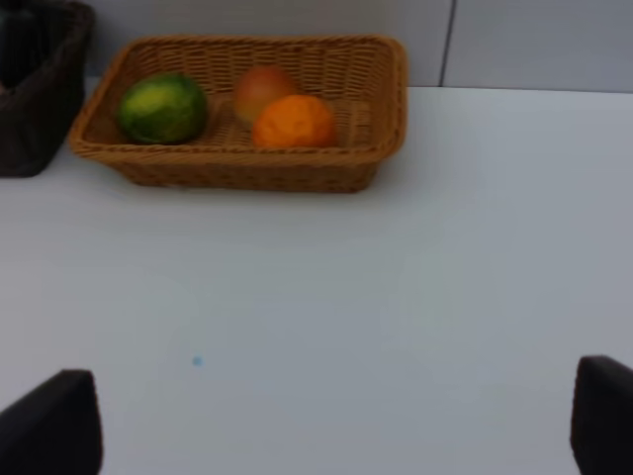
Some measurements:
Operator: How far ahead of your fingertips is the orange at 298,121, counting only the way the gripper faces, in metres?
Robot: 0.406 m
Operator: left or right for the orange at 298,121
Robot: left
